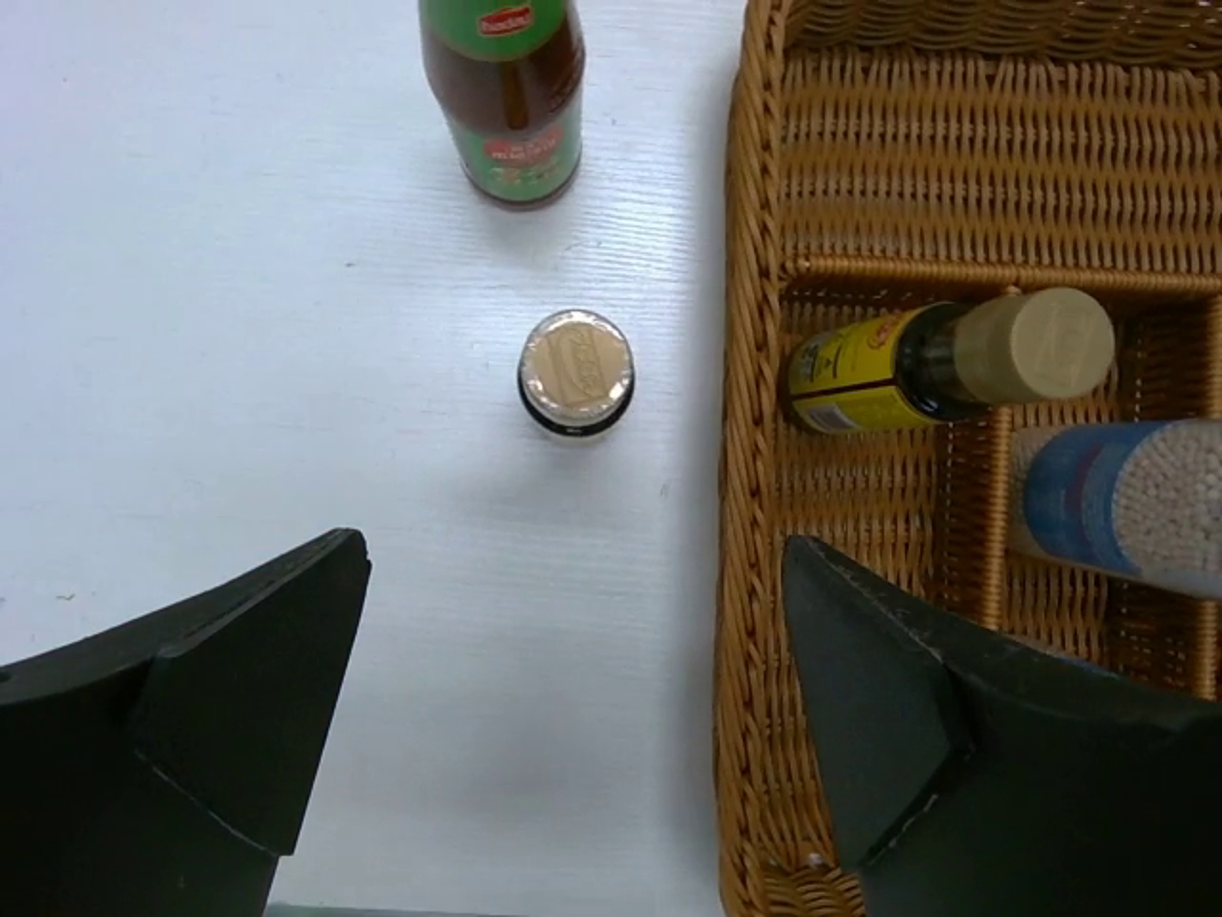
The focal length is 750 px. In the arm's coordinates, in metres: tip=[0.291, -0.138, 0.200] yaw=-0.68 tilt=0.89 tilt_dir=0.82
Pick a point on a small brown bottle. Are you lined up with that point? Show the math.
Small brown bottle: at (936, 363)
Going straight down, the gripper lands at: (554, 502)
Gap right in the image: about 0.107 m
Gap up in the image: about 0.046 m
Image right, in the arm's axes = (cos(yaw), sin(yaw)) = (cos(-0.68), sin(-0.68)) = (0.778, -0.629)
Image up, in the arm's axes = (-sin(yaw), cos(yaw)) = (0.629, 0.778)
Move = gap right * image right + gap up * image up = 0.107 * (0.778, -0.629) + 0.046 * (0.629, 0.778) = (0.112, -0.032) m
Goal = tip + move = (0.291, -0.138) + (0.112, -0.032) = (0.403, -0.170) m
Length of the move = sqrt(0.112^2 + (-0.032)^2) = 0.116 m
Lined up (within 0.02 m)? 0.116 >= 0.02, so no
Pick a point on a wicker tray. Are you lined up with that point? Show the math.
Wicker tray: at (936, 151)
Going straight down, the gripper lands at: (554, 502)
Gap right in the image: about 0.170 m
Gap up in the image: about 0.158 m
Image right, in the arm's axes = (cos(yaw), sin(yaw)) = (cos(-0.68), sin(-0.68)) = (0.778, -0.629)
Image up, in the arm's axes = (-sin(yaw), cos(yaw)) = (0.629, 0.778)
Move = gap right * image right + gap up * image up = 0.170 * (0.778, -0.629) + 0.158 * (0.629, 0.778) = (0.232, 0.016) m
Goal = tip + move = (0.291, -0.138) + (0.232, 0.016) = (0.523, -0.122) m
Length of the move = sqrt(0.232^2 + 0.016^2) = 0.233 m
Lined up (within 0.02 m)? 0.233 >= 0.02, so no
